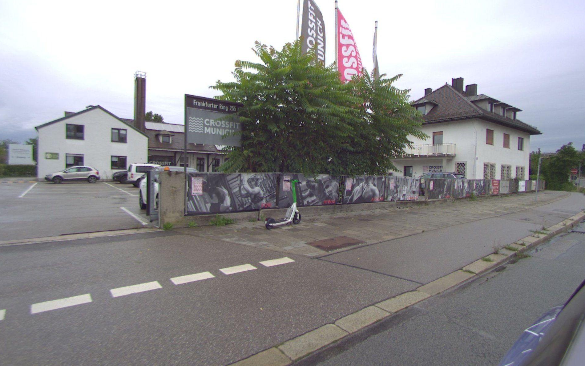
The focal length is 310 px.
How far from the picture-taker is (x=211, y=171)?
7724mm

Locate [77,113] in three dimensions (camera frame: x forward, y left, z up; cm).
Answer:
(2932, 2086, 650)

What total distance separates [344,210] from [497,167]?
2616 cm

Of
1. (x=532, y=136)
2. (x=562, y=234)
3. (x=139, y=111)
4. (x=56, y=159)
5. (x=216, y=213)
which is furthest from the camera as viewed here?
(x=139, y=111)

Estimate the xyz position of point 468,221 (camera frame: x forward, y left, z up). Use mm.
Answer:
(9428, -5371, -1148)

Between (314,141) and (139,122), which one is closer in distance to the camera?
(314,141)

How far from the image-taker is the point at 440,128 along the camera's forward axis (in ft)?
97.4

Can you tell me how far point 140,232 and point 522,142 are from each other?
3973 centimetres

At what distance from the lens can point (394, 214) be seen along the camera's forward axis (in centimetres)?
1029

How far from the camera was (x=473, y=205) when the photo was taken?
14348 mm

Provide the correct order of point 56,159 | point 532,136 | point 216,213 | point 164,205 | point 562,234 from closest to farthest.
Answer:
point 164,205 → point 216,213 → point 562,234 → point 56,159 → point 532,136

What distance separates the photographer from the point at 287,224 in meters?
7.90

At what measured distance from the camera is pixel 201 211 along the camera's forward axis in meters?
7.38

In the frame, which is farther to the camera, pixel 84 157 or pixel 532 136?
pixel 532 136

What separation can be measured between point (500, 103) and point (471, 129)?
703 cm

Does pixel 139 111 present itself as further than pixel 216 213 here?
Yes

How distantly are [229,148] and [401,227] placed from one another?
5.06 metres

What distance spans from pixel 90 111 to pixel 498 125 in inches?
1562

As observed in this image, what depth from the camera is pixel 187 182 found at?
23.5 ft

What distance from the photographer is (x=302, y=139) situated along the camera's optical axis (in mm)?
9561

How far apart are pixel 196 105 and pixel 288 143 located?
3.02 m

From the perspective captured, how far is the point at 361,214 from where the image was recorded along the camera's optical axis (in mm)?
10041

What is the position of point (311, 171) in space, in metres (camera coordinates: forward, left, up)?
(9.66, -0.61, 0.34)
